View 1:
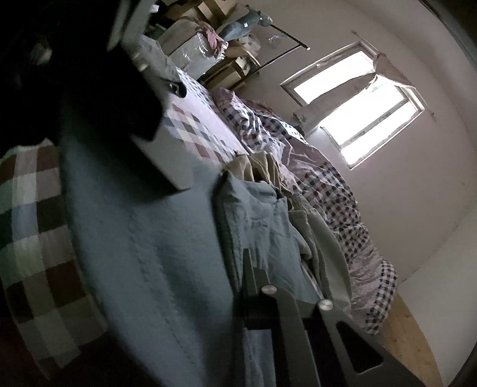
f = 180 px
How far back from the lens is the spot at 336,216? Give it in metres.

around 0.868 metres

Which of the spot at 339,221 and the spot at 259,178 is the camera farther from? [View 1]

the spot at 339,221

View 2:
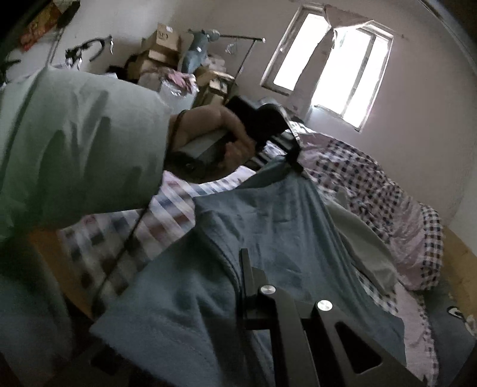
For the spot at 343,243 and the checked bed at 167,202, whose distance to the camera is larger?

the spot at 343,243

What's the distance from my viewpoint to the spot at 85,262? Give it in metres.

around 0.189 metres

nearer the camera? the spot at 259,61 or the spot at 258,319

the spot at 258,319

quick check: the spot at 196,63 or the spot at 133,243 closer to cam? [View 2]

the spot at 133,243

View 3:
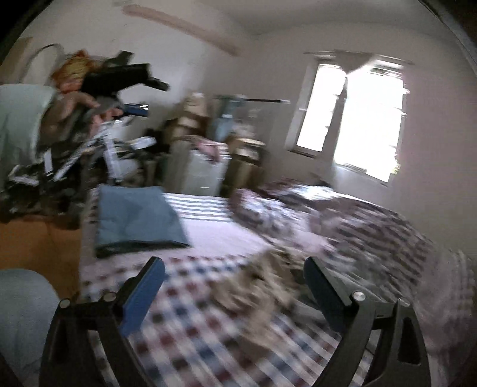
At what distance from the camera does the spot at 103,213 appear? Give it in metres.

around 0.463 metres

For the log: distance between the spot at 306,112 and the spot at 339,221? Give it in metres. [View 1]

around 0.824 metres

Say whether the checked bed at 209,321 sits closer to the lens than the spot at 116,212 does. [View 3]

yes

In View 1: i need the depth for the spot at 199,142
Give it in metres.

around 0.245 metres

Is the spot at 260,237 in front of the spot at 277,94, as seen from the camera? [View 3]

yes

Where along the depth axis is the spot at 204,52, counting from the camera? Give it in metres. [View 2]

around 1.209 metres

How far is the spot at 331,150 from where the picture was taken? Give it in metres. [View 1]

around 1.247 metres

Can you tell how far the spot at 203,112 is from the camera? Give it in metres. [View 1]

around 0.466 metres

